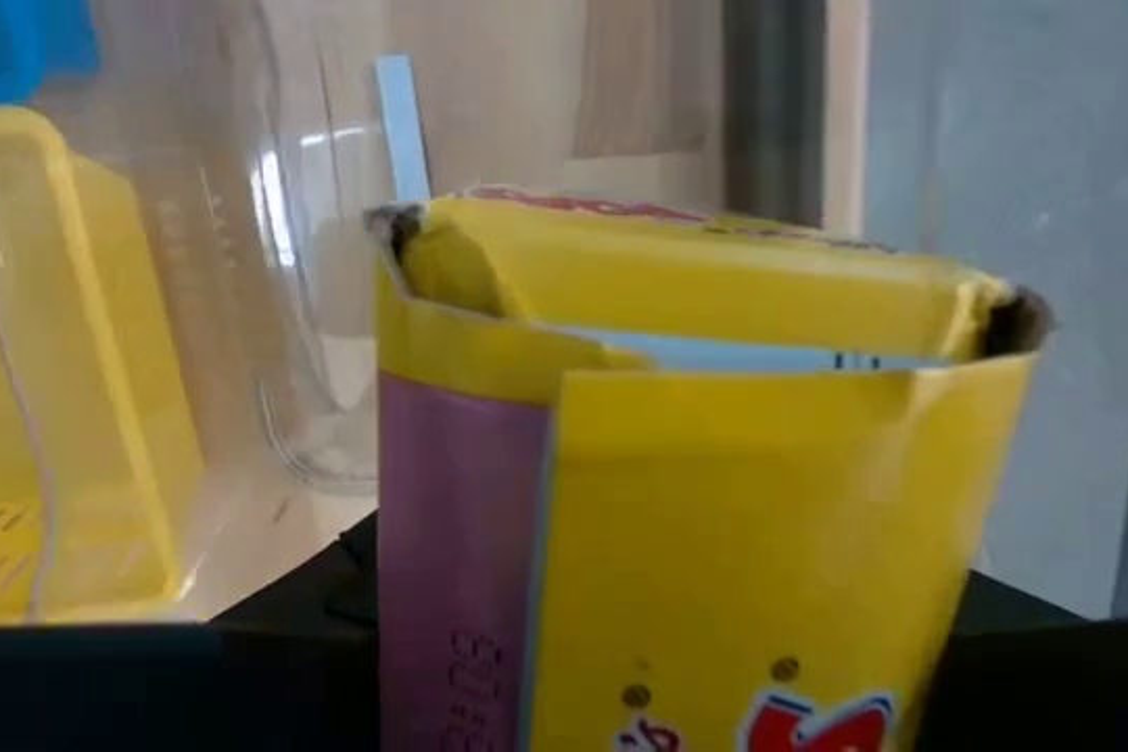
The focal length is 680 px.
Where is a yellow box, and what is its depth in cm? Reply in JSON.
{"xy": [717, 481], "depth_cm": 5.0}
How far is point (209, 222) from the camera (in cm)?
19.1
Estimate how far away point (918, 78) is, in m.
0.20
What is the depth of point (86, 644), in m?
0.04
